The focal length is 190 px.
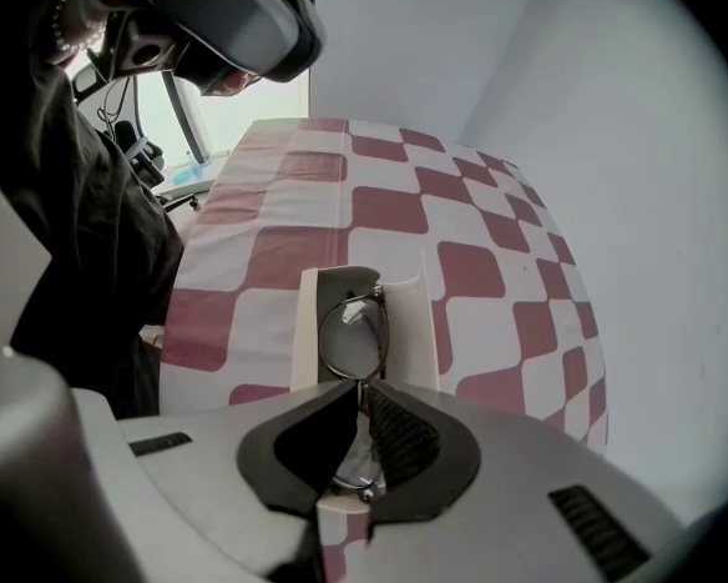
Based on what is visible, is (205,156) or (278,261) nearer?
(278,261)

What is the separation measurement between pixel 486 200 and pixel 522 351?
22.0 centimetres

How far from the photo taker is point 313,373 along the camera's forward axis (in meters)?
0.121

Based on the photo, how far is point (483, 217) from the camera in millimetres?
224

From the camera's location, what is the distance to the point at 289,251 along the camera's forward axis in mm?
158

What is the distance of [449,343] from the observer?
15.3 centimetres

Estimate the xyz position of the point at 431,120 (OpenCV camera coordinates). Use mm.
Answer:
(450, -1105, 921)

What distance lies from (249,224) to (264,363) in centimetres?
13.1

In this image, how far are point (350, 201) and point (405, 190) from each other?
75 mm

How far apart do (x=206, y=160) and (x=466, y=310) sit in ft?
6.411

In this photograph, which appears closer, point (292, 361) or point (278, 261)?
point (292, 361)

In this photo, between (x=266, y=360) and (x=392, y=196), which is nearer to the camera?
(x=266, y=360)

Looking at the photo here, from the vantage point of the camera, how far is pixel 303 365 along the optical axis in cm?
11.6

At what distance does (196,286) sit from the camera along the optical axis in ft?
0.432

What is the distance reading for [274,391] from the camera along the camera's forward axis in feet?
0.389

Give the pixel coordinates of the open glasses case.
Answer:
(415, 328)

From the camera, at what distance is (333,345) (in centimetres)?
14.6

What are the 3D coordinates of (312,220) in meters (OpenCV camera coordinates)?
(-0.051, -0.070, 0.174)
